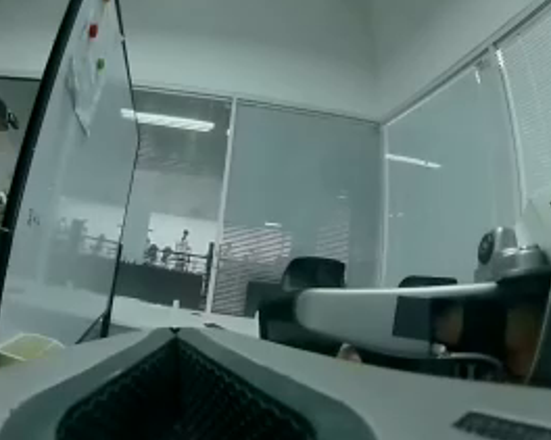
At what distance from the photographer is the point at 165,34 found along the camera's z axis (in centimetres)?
228.4

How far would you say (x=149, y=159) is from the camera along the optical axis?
214.8cm

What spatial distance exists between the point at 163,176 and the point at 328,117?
1.43m

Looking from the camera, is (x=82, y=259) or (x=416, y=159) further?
(x=416, y=159)

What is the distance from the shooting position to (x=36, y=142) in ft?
1.09

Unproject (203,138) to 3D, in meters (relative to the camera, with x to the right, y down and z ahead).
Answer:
(-0.527, -0.614, 2.278)

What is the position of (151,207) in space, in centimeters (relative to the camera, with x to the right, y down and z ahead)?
(-87.7, -7.7, 212.7)

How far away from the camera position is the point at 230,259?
2.26 metres

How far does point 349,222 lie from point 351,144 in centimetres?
63.0

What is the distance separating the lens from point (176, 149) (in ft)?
7.26

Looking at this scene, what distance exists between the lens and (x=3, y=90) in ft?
6.50

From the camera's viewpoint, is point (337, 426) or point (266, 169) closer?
point (337, 426)

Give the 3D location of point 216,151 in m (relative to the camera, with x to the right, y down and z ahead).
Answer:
(-0.433, -0.516, 2.296)

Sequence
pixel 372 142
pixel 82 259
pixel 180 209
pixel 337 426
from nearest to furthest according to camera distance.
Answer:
pixel 337 426, pixel 82 259, pixel 180 209, pixel 372 142

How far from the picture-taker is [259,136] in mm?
2401

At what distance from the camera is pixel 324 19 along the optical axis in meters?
2.73

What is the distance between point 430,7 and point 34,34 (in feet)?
11.43

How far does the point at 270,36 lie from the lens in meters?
2.54

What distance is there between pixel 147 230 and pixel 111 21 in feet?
5.67

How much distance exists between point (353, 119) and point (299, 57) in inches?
28.14

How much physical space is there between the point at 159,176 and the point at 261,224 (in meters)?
0.83

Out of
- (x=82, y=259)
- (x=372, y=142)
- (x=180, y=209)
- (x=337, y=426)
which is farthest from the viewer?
(x=372, y=142)

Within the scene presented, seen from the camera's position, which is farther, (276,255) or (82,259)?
(276,255)
